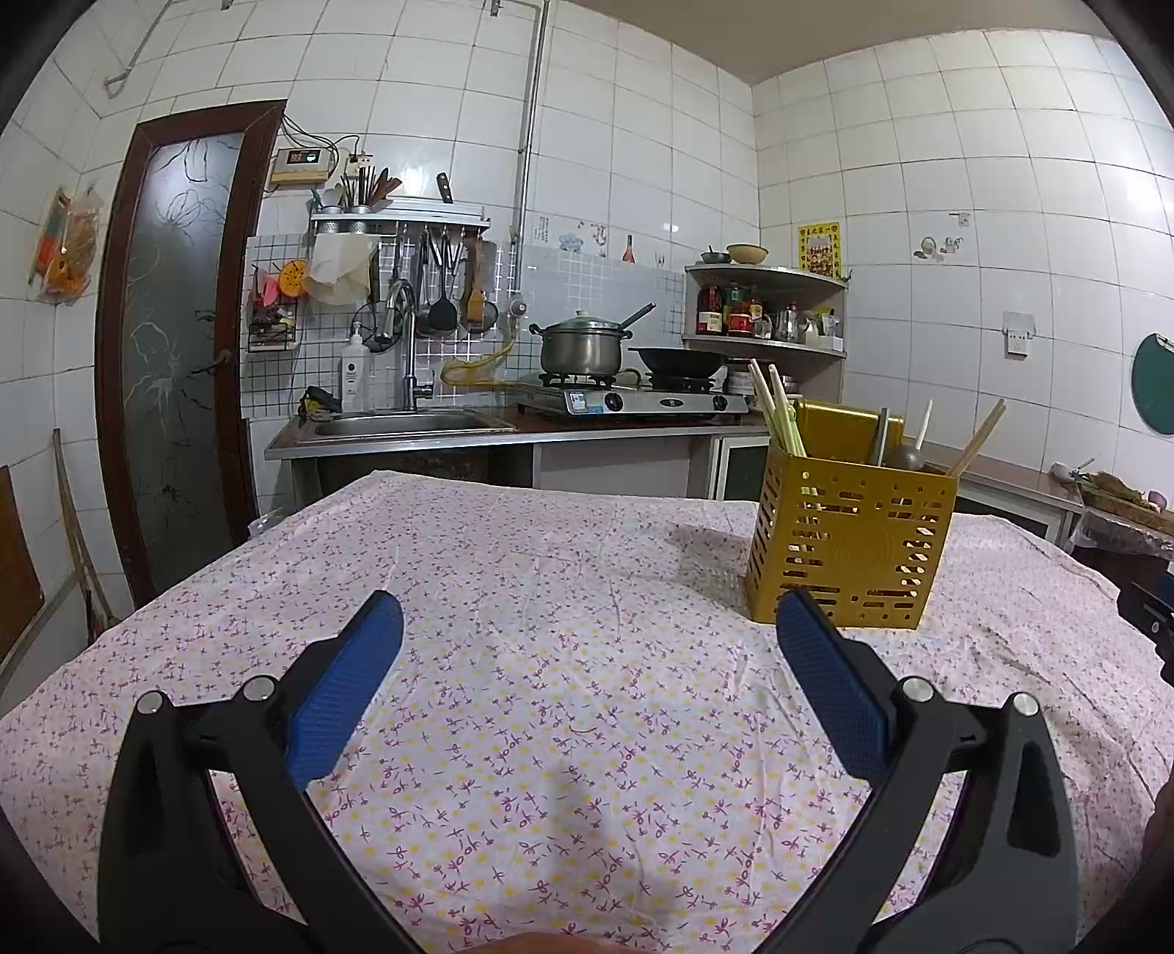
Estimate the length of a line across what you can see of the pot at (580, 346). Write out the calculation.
Real span ≈ 17.6 cm
Opposite edges: (592, 316), (598, 376)
Span in the image = sqrt((598 - 592)^2 + (376 - 316)^2) = 60 px
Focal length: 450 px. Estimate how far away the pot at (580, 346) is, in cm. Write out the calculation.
Distance from the camera = focal length * real span / span in the image = 450 * 17.6 / 60 = 132.0 cm
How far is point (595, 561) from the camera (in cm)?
40.7
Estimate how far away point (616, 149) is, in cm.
157.8
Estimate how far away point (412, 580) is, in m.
0.343
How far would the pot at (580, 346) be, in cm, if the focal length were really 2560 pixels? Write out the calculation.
Distance from the camera = focal length * real span / span in the image = 2560 * 17.6 / 60 = 750.9 cm
